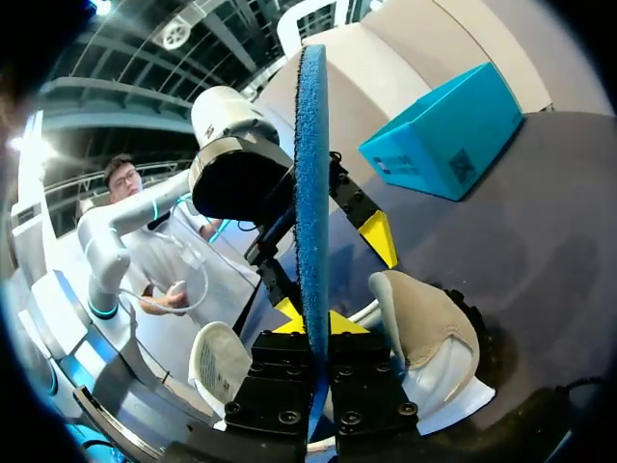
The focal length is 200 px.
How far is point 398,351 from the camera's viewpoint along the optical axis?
0.073 meters

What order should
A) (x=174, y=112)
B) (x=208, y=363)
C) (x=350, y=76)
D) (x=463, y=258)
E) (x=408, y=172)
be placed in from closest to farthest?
(x=208, y=363), (x=463, y=258), (x=408, y=172), (x=350, y=76), (x=174, y=112)

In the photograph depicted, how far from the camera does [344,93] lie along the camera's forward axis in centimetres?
130.6

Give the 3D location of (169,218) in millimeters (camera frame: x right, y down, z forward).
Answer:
(-657, -81, 693)

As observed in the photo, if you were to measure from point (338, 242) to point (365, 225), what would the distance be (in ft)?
1.315

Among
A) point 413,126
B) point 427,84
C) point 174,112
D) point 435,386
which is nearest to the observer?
point 435,386

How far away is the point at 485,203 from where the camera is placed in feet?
0.683

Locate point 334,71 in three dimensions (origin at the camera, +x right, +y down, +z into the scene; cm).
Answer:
(9.6, -130.3, 120.8)

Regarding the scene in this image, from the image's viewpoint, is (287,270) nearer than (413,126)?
No

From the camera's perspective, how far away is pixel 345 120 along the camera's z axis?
57.65 inches

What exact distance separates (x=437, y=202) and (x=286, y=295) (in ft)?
0.956

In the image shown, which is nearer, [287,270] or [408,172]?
[408,172]

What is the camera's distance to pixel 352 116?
4.668ft

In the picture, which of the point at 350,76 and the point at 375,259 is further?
the point at 350,76

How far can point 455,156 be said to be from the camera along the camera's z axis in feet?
0.775

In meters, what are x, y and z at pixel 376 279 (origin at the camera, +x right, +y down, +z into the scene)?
(0.026, 0.020, 0.094)

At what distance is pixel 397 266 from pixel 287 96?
5.915ft

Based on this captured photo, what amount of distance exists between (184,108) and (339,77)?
4.803 meters

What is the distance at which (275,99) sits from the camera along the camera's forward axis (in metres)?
1.516

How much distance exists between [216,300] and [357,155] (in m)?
1.528

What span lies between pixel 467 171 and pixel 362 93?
1436 mm

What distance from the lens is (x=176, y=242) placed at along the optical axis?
2.268ft

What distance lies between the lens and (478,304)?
0.137 metres
